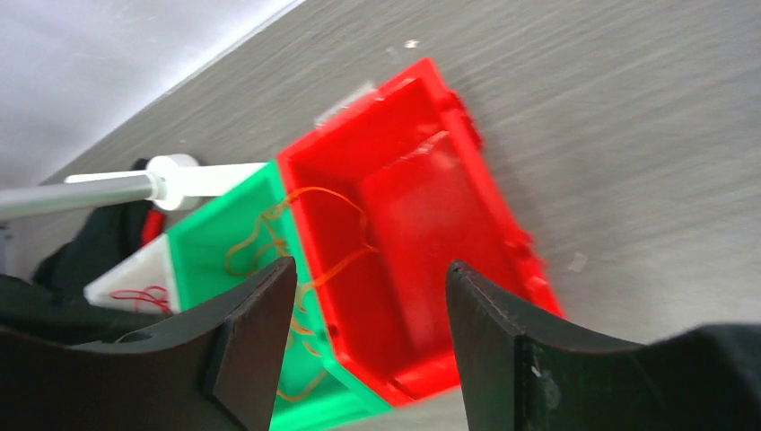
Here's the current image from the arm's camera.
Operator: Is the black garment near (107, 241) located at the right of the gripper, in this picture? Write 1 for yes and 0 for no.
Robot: 0
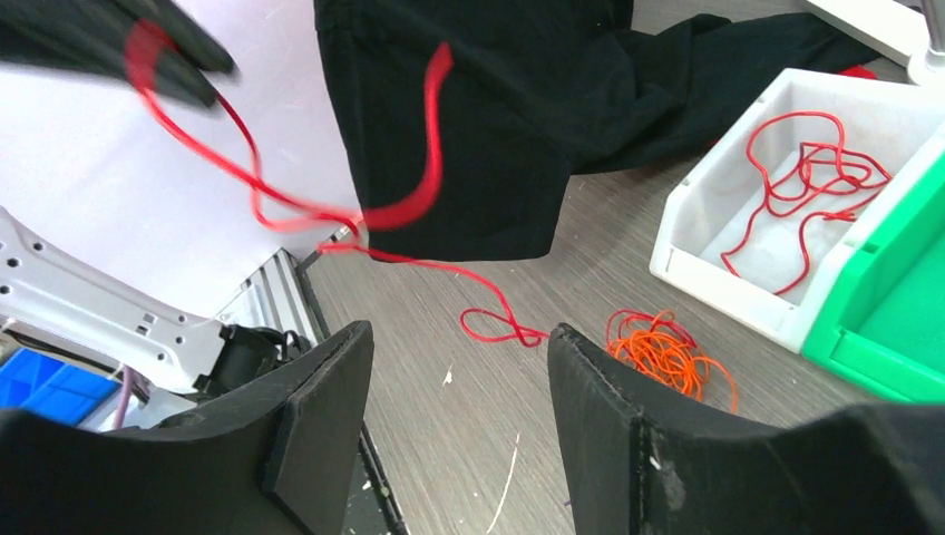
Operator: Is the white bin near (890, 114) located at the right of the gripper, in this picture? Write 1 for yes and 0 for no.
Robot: 1
